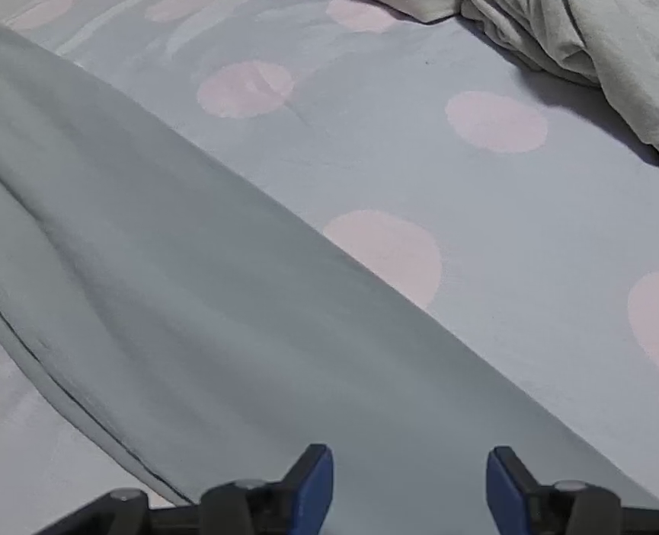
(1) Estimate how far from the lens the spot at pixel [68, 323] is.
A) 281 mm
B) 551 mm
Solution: A) 281 mm
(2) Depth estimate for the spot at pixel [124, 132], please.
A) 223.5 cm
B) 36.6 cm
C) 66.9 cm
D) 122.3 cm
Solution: B) 36.6 cm
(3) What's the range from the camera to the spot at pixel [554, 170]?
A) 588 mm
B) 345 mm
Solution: B) 345 mm
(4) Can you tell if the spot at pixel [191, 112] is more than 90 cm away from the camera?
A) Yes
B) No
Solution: B) No
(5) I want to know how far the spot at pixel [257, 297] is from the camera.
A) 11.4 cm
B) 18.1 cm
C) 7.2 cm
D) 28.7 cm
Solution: D) 28.7 cm
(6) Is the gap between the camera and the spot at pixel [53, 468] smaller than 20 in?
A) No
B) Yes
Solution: B) Yes
